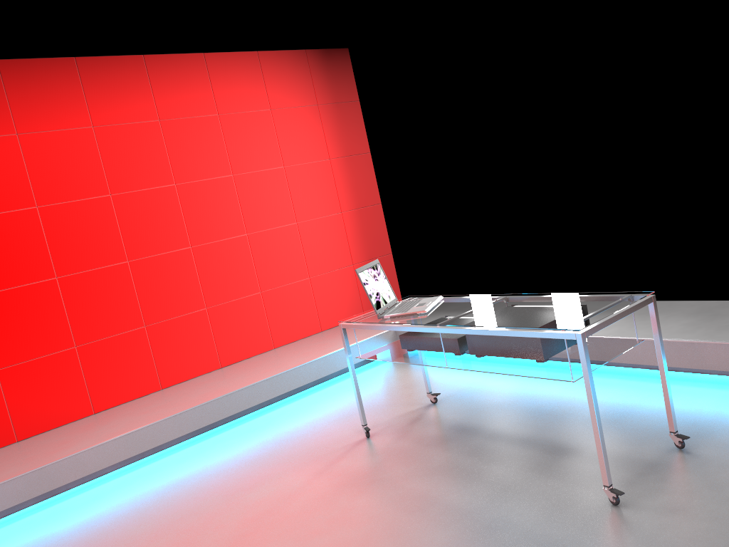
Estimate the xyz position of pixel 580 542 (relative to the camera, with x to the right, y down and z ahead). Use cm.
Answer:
(75, 94, 220)

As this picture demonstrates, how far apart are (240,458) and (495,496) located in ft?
5.51

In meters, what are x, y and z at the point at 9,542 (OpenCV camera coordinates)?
(-1.82, 1.38, 3.25)

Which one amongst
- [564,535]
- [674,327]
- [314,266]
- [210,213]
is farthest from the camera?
[314,266]

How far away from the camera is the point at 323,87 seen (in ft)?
19.0

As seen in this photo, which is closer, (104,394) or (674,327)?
(674,327)

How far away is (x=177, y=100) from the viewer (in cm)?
495

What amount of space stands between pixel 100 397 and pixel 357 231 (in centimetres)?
265

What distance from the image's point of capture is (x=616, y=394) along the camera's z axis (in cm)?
343

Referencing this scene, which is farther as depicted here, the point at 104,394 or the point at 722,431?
the point at 104,394

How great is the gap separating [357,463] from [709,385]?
6.14ft

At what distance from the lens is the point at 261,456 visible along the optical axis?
366 cm

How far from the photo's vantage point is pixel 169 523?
10.0 ft

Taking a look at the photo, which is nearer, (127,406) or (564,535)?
(564,535)

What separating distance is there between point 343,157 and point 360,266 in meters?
1.03

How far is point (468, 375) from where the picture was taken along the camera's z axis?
432cm

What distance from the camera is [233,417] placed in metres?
4.48

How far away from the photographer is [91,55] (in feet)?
15.0

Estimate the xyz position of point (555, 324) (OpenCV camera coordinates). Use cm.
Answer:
(74, 20, 245)

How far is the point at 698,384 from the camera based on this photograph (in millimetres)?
3330

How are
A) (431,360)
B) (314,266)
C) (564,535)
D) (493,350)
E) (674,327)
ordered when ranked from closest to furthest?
(564,535) < (493,350) < (431,360) < (674,327) < (314,266)

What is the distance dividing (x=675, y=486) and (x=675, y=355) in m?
1.10

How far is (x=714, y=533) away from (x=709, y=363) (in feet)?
4.39
